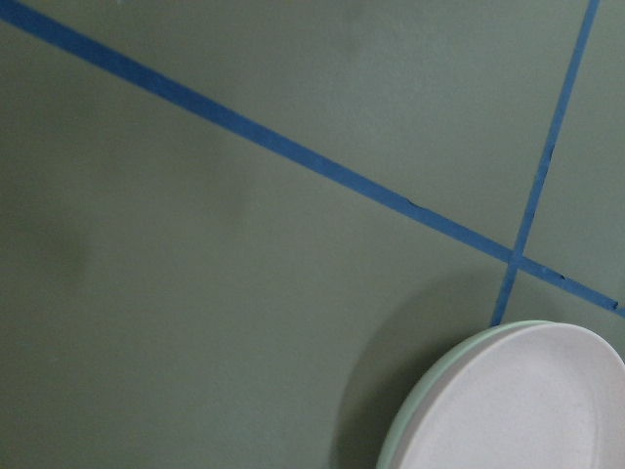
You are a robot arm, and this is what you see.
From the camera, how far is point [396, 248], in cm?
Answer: Maybe 27.7 cm.
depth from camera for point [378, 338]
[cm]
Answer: 27.7 cm, roughly.
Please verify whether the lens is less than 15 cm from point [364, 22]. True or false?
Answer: false
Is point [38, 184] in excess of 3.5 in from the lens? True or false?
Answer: true
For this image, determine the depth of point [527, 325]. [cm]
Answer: 28.1 cm.
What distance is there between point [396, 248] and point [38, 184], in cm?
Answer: Looks like 19.1 cm.
